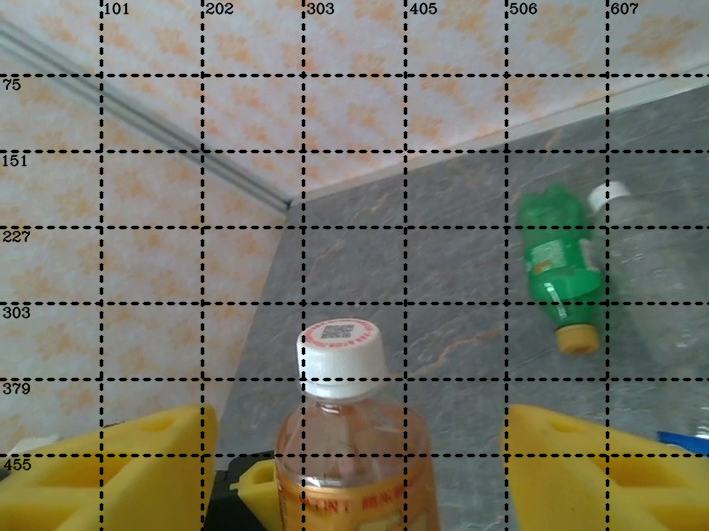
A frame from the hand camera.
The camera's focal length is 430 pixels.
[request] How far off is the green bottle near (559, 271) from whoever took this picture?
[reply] 369 millimeters
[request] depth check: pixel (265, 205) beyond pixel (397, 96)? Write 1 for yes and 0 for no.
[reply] 1
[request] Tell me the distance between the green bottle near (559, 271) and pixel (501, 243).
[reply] 128 millimeters
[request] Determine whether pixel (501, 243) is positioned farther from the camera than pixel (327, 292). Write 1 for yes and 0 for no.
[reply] 0
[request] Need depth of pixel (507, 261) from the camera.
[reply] 477 millimeters
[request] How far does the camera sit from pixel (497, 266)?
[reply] 484 millimeters
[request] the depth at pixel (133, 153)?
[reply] 769 millimeters
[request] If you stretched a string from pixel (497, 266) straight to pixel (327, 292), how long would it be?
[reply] 296 millimeters
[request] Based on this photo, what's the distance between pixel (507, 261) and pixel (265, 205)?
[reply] 608 millimeters
